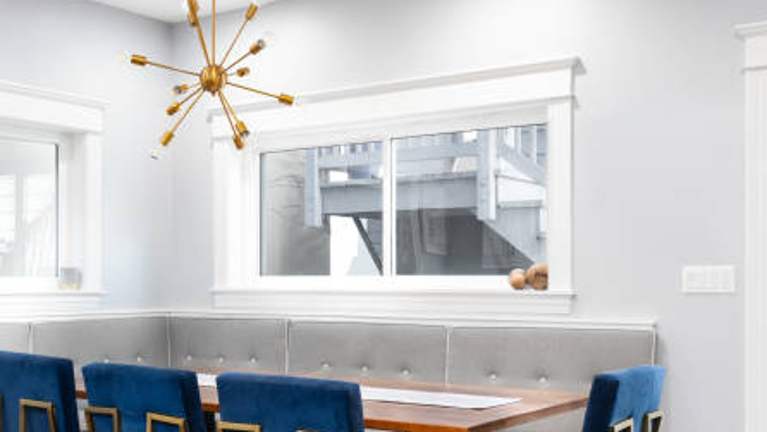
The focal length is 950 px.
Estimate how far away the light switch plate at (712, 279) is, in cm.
361.7
